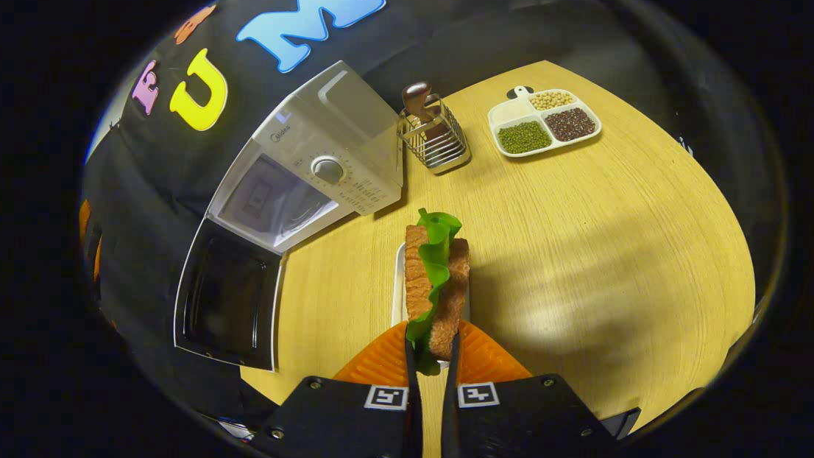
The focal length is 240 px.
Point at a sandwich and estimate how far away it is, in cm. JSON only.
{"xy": [437, 252], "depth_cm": 11.2}
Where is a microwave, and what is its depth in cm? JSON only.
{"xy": [316, 168], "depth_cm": 27.4}
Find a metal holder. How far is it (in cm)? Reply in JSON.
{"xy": [444, 151], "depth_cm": 32.2}
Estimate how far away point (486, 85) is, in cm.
43.0
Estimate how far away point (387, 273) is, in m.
0.31
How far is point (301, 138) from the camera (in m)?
0.23
